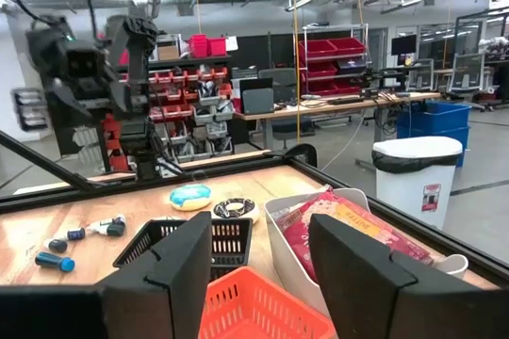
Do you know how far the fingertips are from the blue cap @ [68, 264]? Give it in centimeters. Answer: roughly 40.1 centimeters
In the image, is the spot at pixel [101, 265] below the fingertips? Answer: yes
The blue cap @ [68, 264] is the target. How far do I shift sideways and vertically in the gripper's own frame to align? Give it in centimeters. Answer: left: 23.4 centimeters, then down: 20.9 centimeters
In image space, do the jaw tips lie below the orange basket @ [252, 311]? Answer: no
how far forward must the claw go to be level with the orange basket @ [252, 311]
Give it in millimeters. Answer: roughly 135 millimeters
